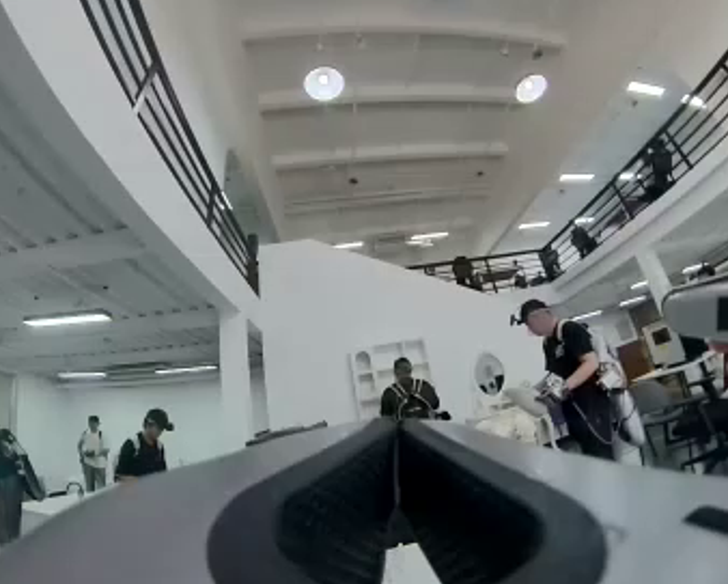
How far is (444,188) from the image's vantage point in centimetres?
819.2

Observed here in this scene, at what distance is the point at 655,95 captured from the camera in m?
4.633

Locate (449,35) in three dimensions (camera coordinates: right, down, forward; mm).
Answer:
(1391, -4379, 4471)

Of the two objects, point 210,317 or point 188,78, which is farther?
point 210,317

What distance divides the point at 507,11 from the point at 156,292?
673.1cm

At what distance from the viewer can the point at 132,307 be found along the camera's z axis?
364.8 centimetres

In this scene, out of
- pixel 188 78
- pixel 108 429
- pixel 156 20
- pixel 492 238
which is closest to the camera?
pixel 156 20

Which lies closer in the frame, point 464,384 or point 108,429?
point 464,384

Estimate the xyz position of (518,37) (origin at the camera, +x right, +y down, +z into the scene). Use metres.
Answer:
(2.664, -4.476, 4.368)

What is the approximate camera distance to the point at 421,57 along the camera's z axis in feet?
15.925

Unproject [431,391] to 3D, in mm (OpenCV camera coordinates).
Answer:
(720, 1085, 3443)

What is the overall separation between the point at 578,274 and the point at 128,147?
22.814 feet

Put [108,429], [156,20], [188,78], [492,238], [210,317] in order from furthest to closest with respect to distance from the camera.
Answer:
[492,238]
[108,429]
[210,317]
[188,78]
[156,20]

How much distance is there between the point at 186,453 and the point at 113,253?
5017 mm

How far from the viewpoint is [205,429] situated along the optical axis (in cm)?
581.6

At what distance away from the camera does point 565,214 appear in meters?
8.842

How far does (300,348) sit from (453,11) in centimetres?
576.3

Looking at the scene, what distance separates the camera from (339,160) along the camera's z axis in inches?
261.49

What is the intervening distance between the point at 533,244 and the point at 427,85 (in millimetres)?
6863

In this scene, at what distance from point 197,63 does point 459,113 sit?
16.908ft

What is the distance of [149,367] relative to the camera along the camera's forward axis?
5762 mm

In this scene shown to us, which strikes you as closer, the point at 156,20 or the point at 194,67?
the point at 156,20

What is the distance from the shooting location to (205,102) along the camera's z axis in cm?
344.2
